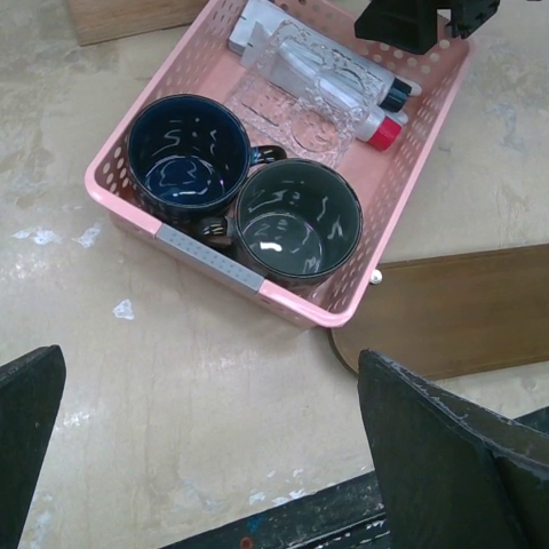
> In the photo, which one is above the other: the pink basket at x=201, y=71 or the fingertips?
The pink basket at x=201, y=71 appears above the fingertips in the photo.
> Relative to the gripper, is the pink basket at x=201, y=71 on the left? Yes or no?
Yes
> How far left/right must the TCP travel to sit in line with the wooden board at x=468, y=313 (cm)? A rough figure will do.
To line the gripper up with the wooden board at x=468, y=313, it needs to move 20 cm to the right.
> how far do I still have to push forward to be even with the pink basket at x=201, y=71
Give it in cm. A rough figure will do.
The fingertips would come level with the pink basket at x=201, y=71 after a forward move of 35 cm.
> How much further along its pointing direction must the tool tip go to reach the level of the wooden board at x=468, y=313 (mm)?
Ignoring sideways offset, the wooden board at x=468, y=313 is ahead of the fingertips along the gripper's axis by 171 mm.
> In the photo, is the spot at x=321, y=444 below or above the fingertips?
The spot at x=321, y=444 appears below the fingertips in the photo.
